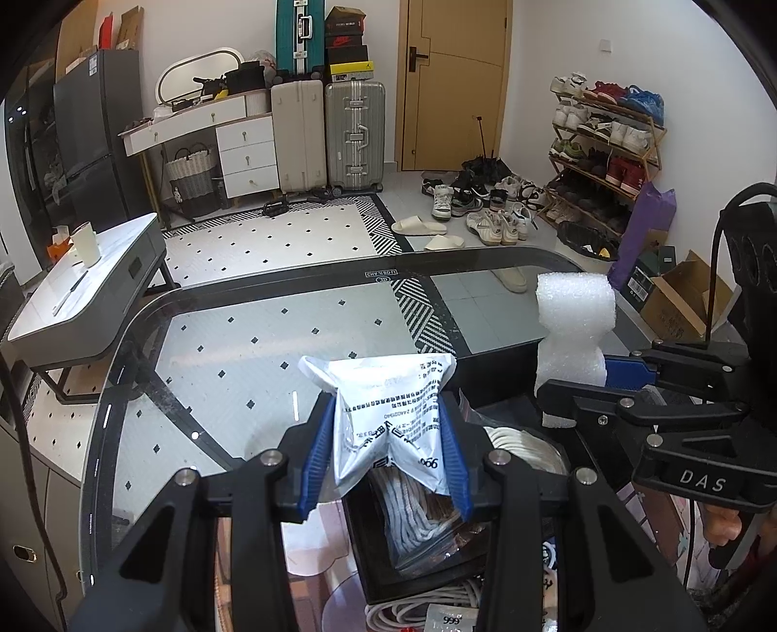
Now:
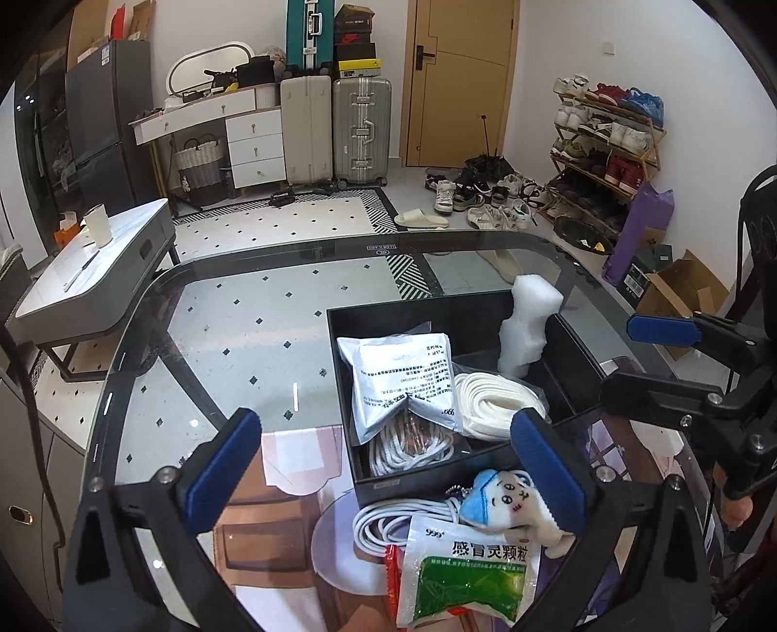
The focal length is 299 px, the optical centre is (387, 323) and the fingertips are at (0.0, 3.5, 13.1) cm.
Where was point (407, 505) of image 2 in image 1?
[423, 592]
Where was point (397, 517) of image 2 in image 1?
[413, 603]
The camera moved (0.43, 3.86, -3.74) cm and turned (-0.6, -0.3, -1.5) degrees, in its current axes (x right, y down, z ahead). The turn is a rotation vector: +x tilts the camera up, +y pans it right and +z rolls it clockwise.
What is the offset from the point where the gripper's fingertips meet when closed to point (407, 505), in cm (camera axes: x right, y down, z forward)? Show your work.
Match in image 1: (423, 592)
Lens distortion: too large to triangulate
Estimated depth: about 14.8 cm
Right of the camera: about 1.2 cm
Down from the camera: about 10.4 cm
Offset = (right, down, depth) - fingertips = (1.2, 10.4, 14.8) - (0.0, 3.5, 13.1) = (1.2, 6.9, 1.7) cm
If I closed now, would that point be between the fingertips? no
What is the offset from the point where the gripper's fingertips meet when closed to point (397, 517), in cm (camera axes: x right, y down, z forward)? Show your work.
Match in image 1: (413, 603)
Lens distortion: too large to triangulate
Estimated depth: about 14.7 cm
Right of the camera: about 0.6 cm
Down from the camera: about 11.2 cm
Offset = (right, down, depth) - fingertips = (0.6, 11.2, 14.7) - (0.0, 3.5, 13.1) = (0.6, 7.7, 1.6) cm
If I closed now, would that point be between the fingertips? no
